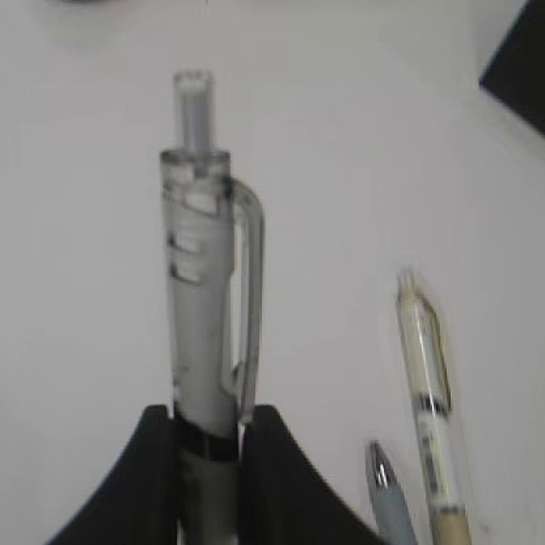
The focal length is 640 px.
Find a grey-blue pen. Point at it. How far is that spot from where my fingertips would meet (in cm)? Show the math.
Where the fingertips would meet: at (206, 424), depth ≈ 12.1 cm
Grey-blue pen: at (385, 491), depth ≈ 24.2 cm
Forward = object depth - fingertip depth = 24.2 - 12.1 = 12.1 cm
Right of the fingertips ≈ 6.6 cm
Down from the fingertips ≈ 5.0 cm
Distance = sqrt(forward^2 + right^2 + down^2) = sqrt(12.1^2 + 6.6^2 + 5.0^2) = 14.7 cm
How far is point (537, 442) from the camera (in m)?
0.261
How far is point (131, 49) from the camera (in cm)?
33.1
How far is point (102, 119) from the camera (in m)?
0.314
